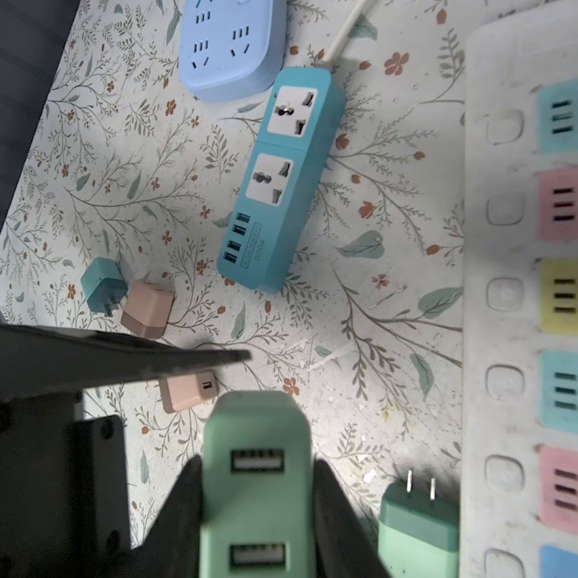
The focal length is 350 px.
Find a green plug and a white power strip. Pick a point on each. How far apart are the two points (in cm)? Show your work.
Green plug: pixel (418, 526), depth ~ 19.4 cm
White power strip: pixel (570, 513), depth ~ 15.9 cm
Gap in the image plane ~ 6.1 cm
Depth gap = 19.4 - 15.9 = 3.5 cm
Total distance = sqrt(gap in the image plane**2 + depth gap**2) = sqrt(6.1**2 + 3.5**2) = 7.0 cm
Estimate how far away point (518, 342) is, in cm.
17.5
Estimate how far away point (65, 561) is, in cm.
12.3
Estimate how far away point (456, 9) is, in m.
0.234
